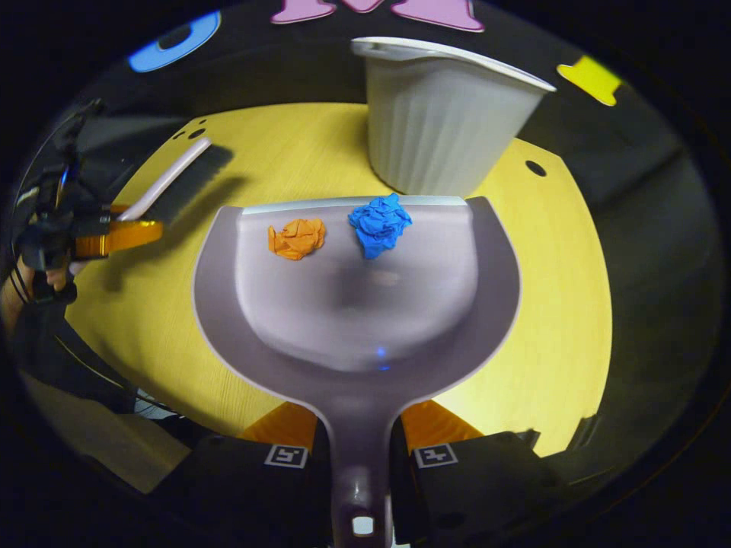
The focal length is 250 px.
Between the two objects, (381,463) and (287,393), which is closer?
(381,463)

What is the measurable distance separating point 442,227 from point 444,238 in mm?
10

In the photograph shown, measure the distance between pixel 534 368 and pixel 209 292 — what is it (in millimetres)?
347

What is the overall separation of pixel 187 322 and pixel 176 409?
0.15 m

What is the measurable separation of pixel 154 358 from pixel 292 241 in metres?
0.31

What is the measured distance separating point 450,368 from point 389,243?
107 millimetres

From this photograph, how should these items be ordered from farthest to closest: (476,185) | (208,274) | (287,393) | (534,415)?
(476,185)
(534,415)
(208,274)
(287,393)

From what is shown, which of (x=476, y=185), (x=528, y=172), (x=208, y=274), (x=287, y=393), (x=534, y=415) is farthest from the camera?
(x=528, y=172)

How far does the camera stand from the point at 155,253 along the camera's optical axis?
0.31 meters

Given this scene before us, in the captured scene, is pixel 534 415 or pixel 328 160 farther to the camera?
pixel 328 160

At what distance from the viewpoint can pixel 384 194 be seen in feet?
1.18

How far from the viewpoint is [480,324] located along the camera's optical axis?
142mm

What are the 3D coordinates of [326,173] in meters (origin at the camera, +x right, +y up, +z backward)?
(-0.065, 0.193, -0.379)

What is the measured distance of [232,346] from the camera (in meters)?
0.13

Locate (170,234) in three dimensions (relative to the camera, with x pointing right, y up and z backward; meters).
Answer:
(-0.347, 0.083, -0.328)

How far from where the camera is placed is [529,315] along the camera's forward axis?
10.06 inches

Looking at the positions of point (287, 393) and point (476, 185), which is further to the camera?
point (476, 185)

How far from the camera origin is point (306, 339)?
0.526 feet

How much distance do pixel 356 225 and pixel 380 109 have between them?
174mm

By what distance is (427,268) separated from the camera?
17.7 cm

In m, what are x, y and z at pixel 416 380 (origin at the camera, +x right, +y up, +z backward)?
(0.030, -0.070, -0.129)

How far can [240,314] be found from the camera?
0.523ft

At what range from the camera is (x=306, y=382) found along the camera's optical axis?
0.424 feet
